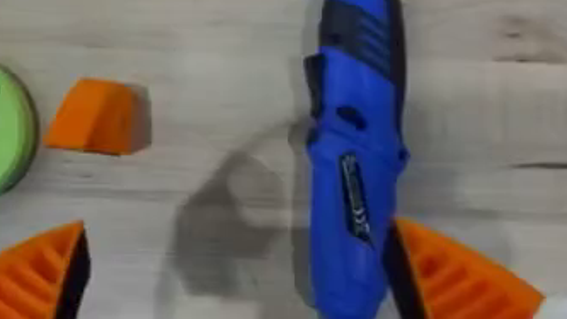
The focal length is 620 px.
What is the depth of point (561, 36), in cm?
35.8
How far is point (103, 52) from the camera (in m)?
0.377
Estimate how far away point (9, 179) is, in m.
0.372
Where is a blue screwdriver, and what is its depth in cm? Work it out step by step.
Pixel: (353, 69)
Endpoints: (310, 159), (407, 157)
Size in the image = √((407 - 310)² + (159 - 157)²) = 97 px
Physical size ≈ 5.3 cm
Depth = focal length · physical size / size in the image = 620 · 5.3 / 97 = 33.9 cm
